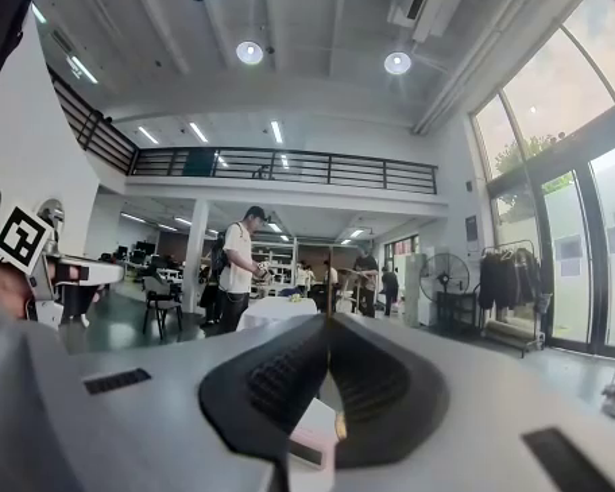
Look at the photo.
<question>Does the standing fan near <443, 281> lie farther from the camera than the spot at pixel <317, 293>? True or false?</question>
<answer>False</answer>
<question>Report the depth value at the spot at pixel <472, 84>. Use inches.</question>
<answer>94.7 in</answer>
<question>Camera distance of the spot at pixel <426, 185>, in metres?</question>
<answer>4.200 m</answer>
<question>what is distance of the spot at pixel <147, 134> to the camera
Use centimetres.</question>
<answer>619.5 cm</answer>
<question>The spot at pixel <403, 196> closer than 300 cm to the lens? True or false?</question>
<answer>False</answer>
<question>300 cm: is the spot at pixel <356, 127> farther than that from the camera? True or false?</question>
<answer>True</answer>
